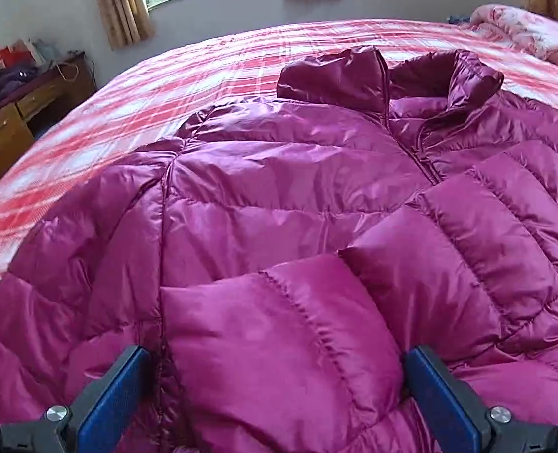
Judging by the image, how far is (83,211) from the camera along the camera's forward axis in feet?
0.485

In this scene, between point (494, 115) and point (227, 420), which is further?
point (494, 115)

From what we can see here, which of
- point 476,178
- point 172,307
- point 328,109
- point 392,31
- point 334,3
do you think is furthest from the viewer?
point 334,3

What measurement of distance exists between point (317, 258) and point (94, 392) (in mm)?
96

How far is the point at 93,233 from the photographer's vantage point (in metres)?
0.139

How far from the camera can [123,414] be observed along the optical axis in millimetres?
76

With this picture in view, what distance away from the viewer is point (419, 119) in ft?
0.752

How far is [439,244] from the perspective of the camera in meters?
0.118

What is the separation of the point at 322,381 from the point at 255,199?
3.64 inches

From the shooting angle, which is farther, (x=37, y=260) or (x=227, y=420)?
(x=37, y=260)

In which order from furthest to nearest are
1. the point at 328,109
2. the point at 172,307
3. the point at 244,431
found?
the point at 328,109 > the point at 172,307 > the point at 244,431

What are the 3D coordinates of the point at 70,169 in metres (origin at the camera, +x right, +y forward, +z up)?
(-0.281, 0.342, 0.086)

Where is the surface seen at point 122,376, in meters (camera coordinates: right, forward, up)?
(-0.051, 0.080, -0.047)

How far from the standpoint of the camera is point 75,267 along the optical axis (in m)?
0.131

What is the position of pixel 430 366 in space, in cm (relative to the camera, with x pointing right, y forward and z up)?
(5.0, 8.3, -4.4)

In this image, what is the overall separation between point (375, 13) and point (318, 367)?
2163 millimetres

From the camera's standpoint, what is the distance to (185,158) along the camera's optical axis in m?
0.166

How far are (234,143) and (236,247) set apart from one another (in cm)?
8.5

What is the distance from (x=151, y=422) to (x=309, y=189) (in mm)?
131

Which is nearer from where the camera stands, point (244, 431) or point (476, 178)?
point (244, 431)

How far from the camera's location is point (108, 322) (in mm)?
112

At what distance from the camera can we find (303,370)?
0.271 feet

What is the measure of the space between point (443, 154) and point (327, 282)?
0.500ft
